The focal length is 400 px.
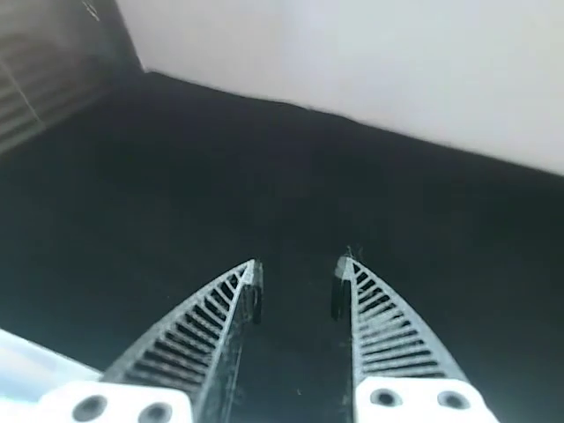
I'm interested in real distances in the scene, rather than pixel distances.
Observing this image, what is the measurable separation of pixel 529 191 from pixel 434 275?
14.6cm

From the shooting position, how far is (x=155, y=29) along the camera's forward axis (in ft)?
2.12

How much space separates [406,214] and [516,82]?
15.6 centimetres

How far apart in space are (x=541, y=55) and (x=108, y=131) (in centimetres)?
55.1

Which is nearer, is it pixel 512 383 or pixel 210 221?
pixel 512 383

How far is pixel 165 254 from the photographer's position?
415 mm

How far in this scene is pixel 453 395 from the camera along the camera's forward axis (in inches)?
3.02

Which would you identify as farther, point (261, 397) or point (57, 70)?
point (57, 70)

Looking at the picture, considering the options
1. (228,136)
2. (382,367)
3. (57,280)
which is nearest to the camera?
(382,367)

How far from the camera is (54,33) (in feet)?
2.08

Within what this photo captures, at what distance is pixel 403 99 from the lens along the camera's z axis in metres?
0.45

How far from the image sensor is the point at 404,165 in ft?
1.50

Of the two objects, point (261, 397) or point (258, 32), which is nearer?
point (261, 397)

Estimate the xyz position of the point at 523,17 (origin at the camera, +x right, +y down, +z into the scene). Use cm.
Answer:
(18.9, -15.9, 32.5)

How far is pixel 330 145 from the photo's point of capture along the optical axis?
0.51m

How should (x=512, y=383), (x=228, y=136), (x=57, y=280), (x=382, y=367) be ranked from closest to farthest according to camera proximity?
(x=382, y=367) < (x=512, y=383) < (x=57, y=280) < (x=228, y=136)

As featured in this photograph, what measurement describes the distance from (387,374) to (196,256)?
34.5 centimetres

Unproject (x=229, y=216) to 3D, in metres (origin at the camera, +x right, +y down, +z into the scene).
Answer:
(-0.071, 0.006, 0.449)

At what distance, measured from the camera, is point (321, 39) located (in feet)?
1.50

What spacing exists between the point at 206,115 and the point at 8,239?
30.2cm

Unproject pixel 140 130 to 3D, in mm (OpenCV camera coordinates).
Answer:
(-225, -119, 590)

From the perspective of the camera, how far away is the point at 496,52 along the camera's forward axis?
14.04 inches

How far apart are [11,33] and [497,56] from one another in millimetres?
651
